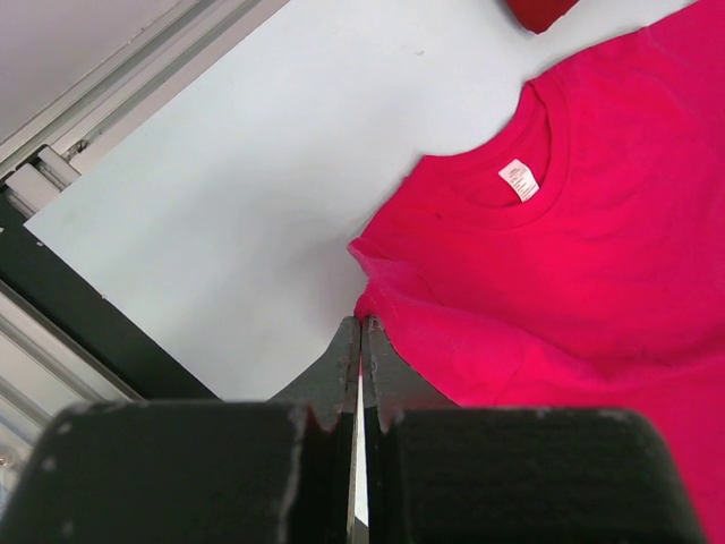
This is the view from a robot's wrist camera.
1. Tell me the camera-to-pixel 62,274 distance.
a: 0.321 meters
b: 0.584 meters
a
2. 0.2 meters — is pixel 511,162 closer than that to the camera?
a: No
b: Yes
a
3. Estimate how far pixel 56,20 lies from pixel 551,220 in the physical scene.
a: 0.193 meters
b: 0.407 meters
b
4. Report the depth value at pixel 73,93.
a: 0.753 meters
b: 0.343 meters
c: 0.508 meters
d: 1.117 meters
b
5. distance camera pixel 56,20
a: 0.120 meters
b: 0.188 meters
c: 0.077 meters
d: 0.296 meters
d
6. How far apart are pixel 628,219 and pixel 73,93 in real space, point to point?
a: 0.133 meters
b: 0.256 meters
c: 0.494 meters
c
